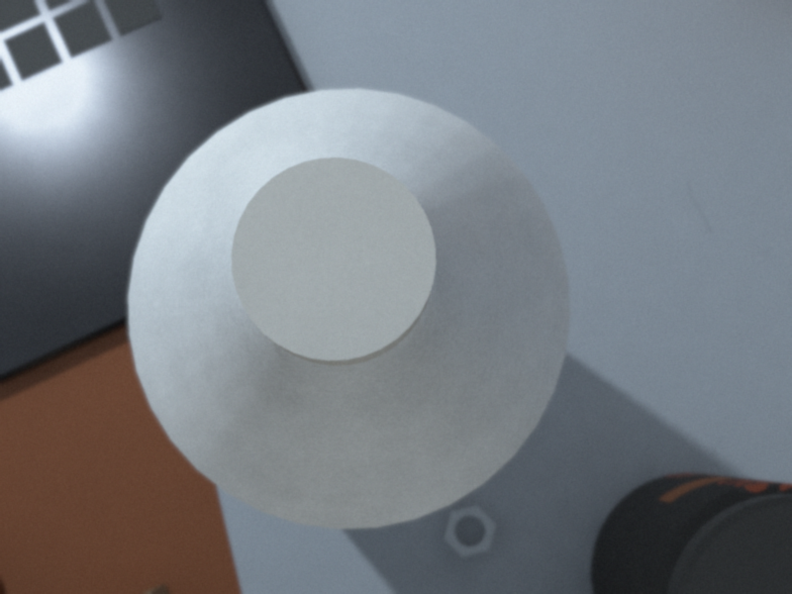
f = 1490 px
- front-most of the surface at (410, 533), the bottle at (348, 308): the bottle at (348, 308)
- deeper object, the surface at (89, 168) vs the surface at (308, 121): the surface at (89, 168)
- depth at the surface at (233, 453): 279mm
